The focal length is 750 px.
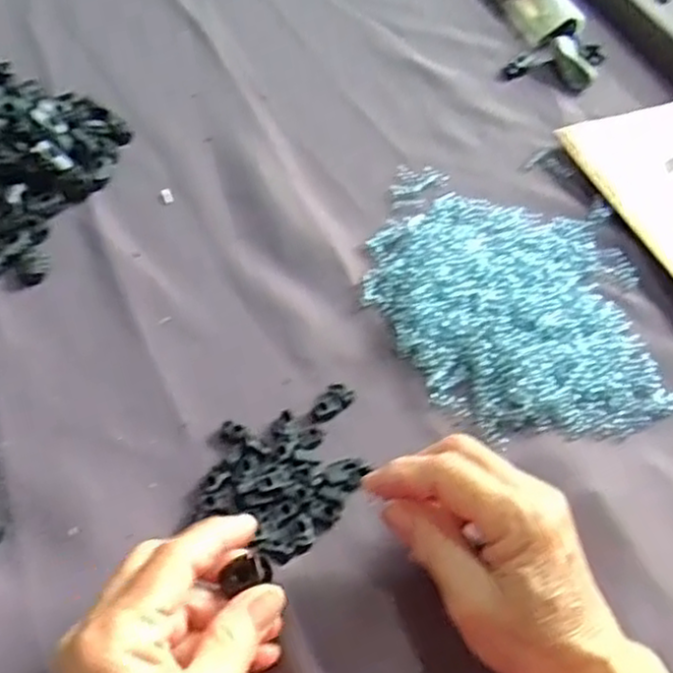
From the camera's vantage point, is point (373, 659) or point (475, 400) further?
point (475, 400)

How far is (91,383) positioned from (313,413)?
11.9 centimetres

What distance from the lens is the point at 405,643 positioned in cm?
33.2

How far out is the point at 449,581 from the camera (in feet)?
0.999

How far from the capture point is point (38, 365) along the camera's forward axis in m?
0.406

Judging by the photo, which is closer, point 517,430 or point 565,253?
point 517,430

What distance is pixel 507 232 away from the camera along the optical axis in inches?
18.83

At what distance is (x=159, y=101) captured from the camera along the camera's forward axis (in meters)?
0.547

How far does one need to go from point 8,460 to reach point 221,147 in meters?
0.258

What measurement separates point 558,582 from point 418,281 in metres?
0.204

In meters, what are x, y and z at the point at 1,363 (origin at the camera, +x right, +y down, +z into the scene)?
(-0.179, 0.015, 0.405)

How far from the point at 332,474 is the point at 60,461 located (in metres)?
0.134

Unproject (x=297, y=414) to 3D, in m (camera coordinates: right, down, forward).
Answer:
(-0.020, 0.041, 0.398)

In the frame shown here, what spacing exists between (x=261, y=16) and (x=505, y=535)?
0.492 metres

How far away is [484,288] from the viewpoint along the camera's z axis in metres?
0.435

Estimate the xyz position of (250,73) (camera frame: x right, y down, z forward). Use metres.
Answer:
(-0.066, -0.201, 0.575)

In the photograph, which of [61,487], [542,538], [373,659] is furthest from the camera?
[61,487]

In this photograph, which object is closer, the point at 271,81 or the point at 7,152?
the point at 7,152

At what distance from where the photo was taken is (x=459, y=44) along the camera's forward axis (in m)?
0.622

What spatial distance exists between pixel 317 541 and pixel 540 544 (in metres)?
0.113

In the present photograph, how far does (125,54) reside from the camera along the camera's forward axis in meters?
0.575

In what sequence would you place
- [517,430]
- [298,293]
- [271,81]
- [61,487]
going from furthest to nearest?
1. [271,81]
2. [298,293]
3. [517,430]
4. [61,487]

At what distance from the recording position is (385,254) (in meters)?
0.465
